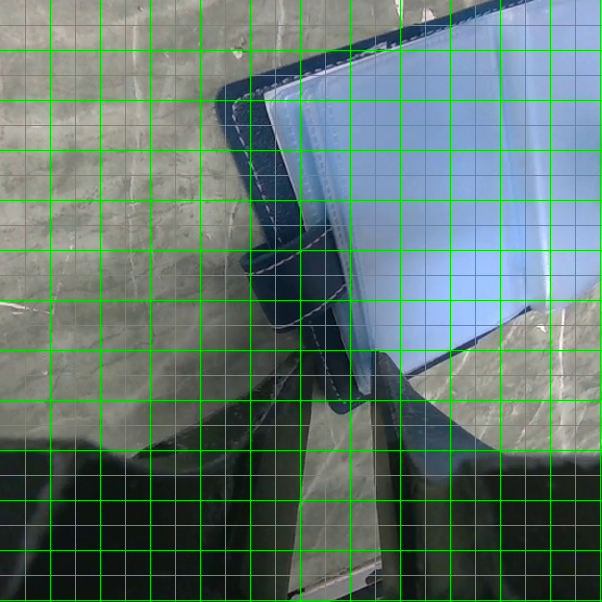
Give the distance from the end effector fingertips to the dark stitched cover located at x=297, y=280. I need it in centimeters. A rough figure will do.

4 cm.

